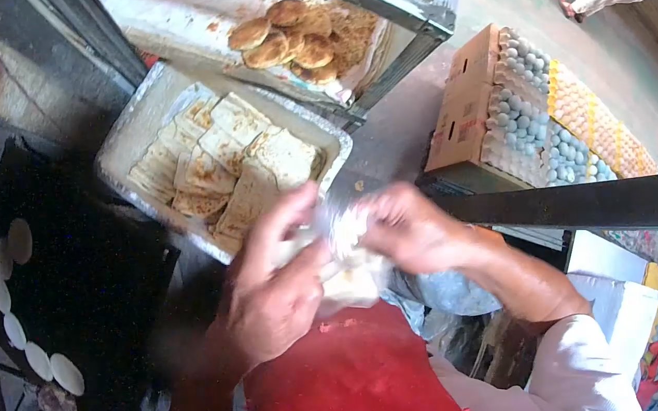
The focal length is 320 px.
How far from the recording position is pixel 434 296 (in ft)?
2.871

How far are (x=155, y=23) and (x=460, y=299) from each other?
3.609 ft

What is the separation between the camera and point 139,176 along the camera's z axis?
0.785 meters

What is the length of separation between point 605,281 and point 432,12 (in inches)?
28.28

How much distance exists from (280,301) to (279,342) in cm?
4.4

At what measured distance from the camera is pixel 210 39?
2.049 feet

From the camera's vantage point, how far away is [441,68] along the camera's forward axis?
1486 mm

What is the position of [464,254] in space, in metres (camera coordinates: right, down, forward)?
(0.122, 0.046, 0.267)

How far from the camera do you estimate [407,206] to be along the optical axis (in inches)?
10.32

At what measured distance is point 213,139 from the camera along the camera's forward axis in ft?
2.799

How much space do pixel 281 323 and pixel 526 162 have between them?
103.4 centimetres

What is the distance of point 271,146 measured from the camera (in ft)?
2.903

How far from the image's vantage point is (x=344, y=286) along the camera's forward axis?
1.351 feet

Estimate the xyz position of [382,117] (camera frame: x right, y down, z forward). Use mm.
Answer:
(259, -424, 1482)

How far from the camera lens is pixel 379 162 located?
4.819 ft

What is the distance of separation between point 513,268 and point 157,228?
0.714m

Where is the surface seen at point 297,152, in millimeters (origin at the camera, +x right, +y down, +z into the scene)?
(-89, -149, 895)
